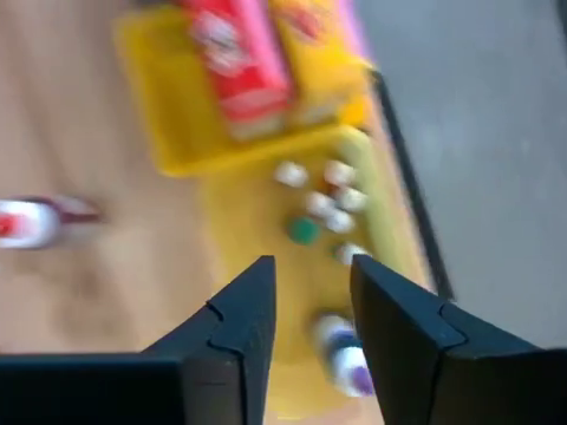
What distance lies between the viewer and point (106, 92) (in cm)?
31.3

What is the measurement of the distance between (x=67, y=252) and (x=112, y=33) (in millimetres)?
183

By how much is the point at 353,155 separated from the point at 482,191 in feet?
3.708

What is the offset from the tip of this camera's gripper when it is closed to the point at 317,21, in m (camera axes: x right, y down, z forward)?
(0.007, -0.119, 0.094)

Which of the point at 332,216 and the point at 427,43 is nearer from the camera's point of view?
the point at 332,216

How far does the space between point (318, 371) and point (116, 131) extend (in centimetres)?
25.6

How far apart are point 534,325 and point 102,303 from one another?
4.630ft

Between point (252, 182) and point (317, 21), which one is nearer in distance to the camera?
point (317, 21)

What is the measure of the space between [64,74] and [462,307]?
1272 millimetres

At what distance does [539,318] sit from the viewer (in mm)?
1275

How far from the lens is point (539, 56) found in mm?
1270

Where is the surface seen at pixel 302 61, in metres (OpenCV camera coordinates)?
(0.010, -0.080, 0.204)

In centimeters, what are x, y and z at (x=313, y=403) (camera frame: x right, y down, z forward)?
(2.2, 13.7, 27.5)

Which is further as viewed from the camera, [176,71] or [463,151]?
[463,151]

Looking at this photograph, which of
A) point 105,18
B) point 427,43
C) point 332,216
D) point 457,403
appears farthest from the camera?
point 427,43

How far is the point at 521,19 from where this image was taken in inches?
49.69

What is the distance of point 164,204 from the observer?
0.320 metres

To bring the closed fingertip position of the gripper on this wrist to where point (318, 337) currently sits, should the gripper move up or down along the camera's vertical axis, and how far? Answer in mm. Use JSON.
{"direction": "down", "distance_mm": 79}

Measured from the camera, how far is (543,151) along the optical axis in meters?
1.275

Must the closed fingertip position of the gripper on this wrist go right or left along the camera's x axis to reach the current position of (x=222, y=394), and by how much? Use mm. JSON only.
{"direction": "left", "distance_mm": 18}

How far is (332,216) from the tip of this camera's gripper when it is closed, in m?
0.184

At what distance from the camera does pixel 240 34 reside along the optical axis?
0.650 feet

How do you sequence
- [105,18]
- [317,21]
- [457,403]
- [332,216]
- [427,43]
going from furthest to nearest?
[427,43]
[105,18]
[332,216]
[317,21]
[457,403]

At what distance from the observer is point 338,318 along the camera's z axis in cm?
31.1

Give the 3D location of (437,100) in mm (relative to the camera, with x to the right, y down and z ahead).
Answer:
(497, -360, 1229)

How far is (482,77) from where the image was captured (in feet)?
4.092

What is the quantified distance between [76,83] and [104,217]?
11.2 cm
